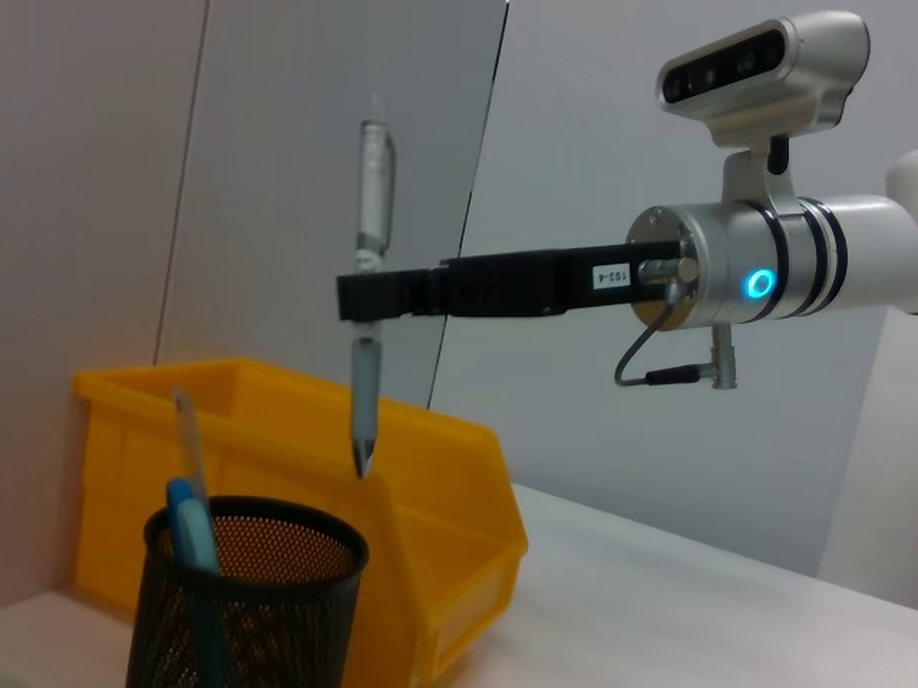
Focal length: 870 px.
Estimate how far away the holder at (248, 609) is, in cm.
30.9
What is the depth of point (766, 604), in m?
0.66
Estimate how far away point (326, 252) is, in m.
0.64
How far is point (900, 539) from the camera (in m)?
2.24
